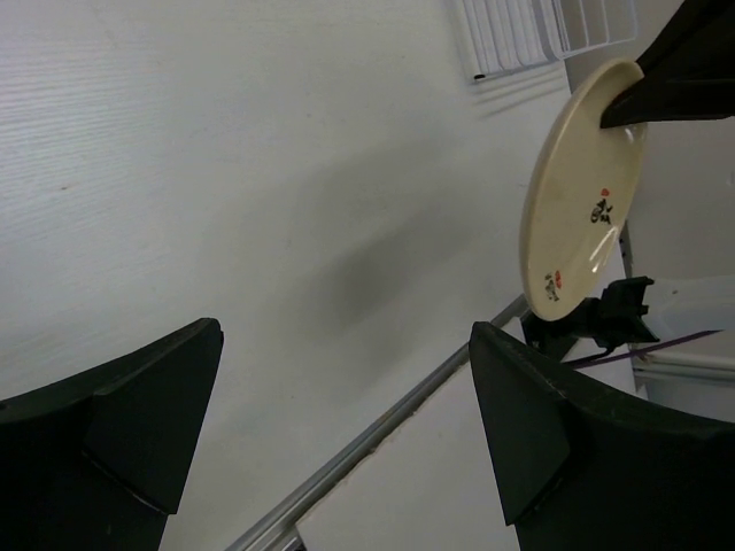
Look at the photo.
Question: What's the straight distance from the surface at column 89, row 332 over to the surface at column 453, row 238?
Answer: 398 mm.

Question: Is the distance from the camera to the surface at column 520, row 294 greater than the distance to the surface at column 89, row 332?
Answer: Yep.

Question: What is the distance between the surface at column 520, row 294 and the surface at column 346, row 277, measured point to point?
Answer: 325 mm.

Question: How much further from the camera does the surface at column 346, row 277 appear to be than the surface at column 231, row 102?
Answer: 73 mm.

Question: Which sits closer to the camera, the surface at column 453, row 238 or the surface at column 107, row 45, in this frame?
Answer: The surface at column 107, row 45.

